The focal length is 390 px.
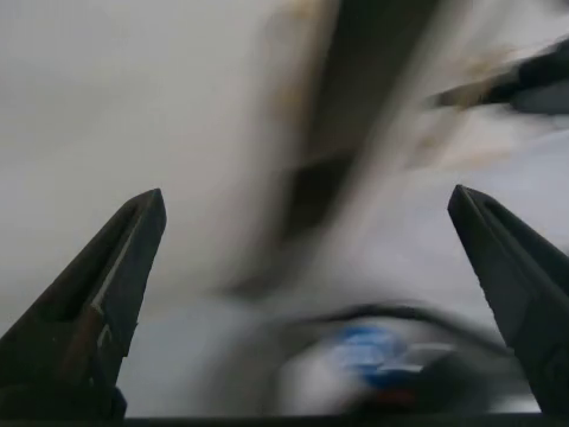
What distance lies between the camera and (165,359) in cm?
74.9

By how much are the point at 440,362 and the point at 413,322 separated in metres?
0.075

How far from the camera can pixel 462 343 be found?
2.147ft

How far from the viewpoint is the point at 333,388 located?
577mm

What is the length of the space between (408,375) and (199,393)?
39.3 centimetres

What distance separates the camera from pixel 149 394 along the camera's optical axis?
2.342 feet

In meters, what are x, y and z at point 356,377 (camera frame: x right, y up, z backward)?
(0.109, -0.255, -0.593)

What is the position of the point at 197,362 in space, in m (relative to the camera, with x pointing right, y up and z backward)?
(-0.177, -0.299, -0.762)

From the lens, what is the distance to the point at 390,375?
610 mm

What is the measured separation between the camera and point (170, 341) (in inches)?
30.28

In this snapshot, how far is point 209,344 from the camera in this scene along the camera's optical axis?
78.4 centimetres

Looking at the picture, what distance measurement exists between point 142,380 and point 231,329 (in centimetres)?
19.5

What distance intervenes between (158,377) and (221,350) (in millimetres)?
130

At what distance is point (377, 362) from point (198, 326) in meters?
0.376

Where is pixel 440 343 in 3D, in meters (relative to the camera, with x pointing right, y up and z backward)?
(0.266, -0.224, -0.659)

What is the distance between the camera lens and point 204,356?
77.1cm

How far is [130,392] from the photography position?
2.319 feet

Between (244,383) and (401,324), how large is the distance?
1.101ft
